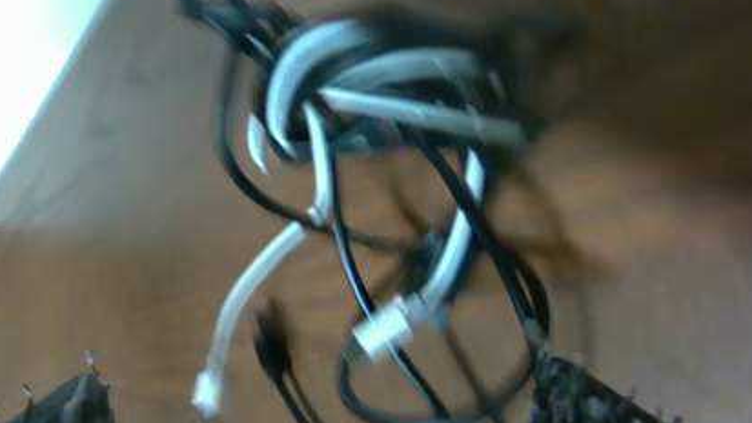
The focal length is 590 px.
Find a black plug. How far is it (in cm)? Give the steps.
Pixel: (272, 341)
Endpoints: (266, 309), (277, 382)
Span in pixels = sqrt((277 - 266)^2 + (382 - 309)^2) = 74 px
Physical span: about 3.6 cm
Distance = focal length * physical span / span in pixels = 590 * 3.6 / 74 = 28.7 cm
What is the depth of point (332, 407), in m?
0.261
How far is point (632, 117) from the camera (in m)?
0.174
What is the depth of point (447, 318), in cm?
21.9
